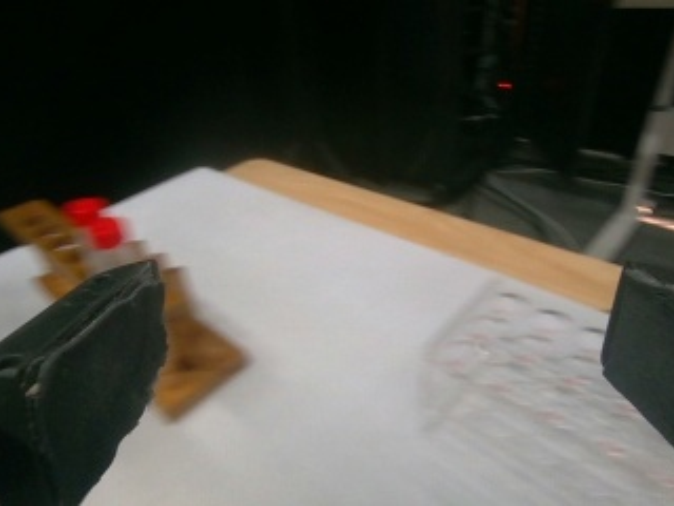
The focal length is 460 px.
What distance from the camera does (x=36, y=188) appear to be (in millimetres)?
951

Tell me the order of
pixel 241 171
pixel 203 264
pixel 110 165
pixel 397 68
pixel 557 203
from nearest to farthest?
pixel 203 264
pixel 241 171
pixel 110 165
pixel 397 68
pixel 557 203

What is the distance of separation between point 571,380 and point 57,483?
22.1 cm

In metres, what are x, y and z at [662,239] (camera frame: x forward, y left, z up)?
(1.445, -1.034, 0.043)

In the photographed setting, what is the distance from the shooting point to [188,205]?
56.1 centimetres

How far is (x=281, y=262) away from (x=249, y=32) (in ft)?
4.01

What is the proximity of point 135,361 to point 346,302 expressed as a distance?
12.21 inches

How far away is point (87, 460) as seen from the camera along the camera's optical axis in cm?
6.7

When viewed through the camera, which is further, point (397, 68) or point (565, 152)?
point (565, 152)

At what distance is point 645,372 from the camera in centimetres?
7.7

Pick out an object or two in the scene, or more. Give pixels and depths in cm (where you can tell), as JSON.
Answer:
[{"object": "wooden rack", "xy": [186, 348], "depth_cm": 33.4}, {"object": "clear rack", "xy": [546, 388]}]

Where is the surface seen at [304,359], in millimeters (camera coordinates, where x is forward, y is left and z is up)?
(338, 24, -78)

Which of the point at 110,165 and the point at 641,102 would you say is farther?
the point at 641,102

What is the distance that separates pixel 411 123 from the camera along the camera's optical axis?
1.52 m

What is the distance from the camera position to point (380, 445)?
0.899 feet

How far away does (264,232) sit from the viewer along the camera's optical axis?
49.1 centimetres

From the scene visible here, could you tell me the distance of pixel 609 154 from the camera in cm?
198.0
